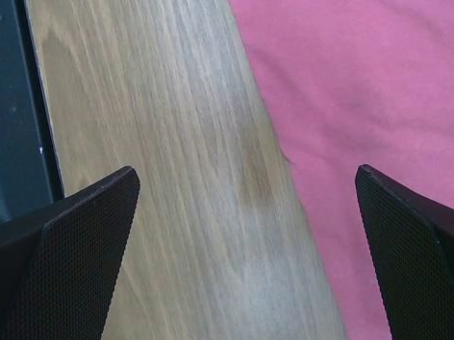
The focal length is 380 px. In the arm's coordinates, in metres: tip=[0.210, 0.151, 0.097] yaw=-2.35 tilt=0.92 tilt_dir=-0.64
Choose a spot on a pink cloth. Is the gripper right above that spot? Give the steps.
Pink cloth: at (401, 16)
Going straight down, the gripper lands at: (274, 161)
Offset right in the picture: about 0.076 m
Offset up in the picture: about 0.084 m
Picture right, in the arm's axes = (cos(yaw), sin(yaw)) = (cos(-2.35), sin(-2.35)) = (-0.703, -0.711)
Picture up, in the arm's axes = (-sin(yaw), cos(yaw)) = (0.711, -0.703)
Move = offset right * picture right + offset up * picture up = 0.076 * (-0.703, -0.711) + 0.084 * (0.711, -0.703) = (0.006, -0.113) m
Target = tip + move = (0.210, 0.151) + (0.006, -0.113) = (0.216, 0.038) m
Distance to move = sqrt(0.006^2 + (-0.113)^2) = 0.113 m
Lined up (within 0.02 m)? 0.113 >= 0.02, so no
